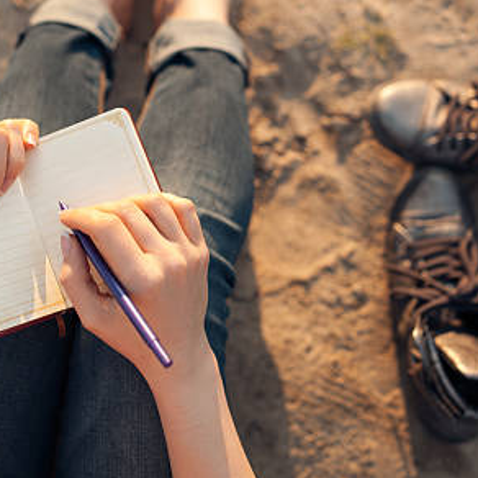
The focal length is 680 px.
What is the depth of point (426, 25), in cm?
88.6
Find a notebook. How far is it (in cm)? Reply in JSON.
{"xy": [12, 231], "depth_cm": 49.6}
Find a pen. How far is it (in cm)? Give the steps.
Location: (121, 295)
Edges: (59, 203), (169, 365)
Size in pixels = √((169 − 59)² + (365 − 203)²) = 196 px
Actual size ≈ 12.4 cm
Distance = focal length × actual size ÷ size in pixels = 680 × 12.4 ÷ 196 = 43.0 cm
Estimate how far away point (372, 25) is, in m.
0.884
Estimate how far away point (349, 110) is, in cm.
86.3
